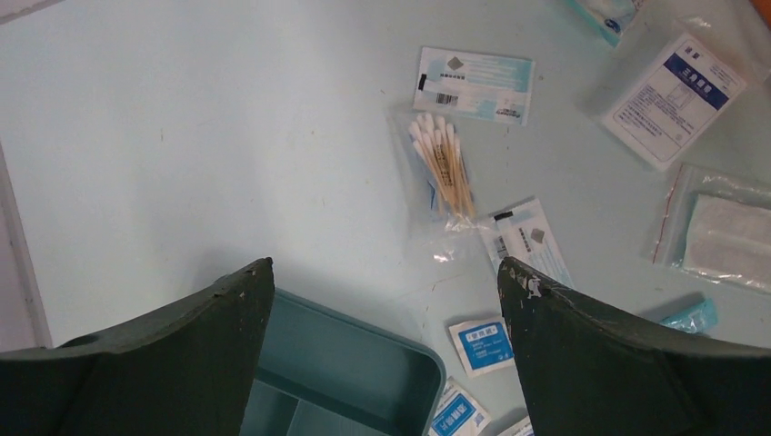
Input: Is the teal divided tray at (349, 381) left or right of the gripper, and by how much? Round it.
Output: 3 cm to the left, approximately.
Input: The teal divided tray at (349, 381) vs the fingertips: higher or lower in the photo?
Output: The teal divided tray at (349, 381) is lower in the photo.
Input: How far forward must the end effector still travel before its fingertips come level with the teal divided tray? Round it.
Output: 3 cm or so.
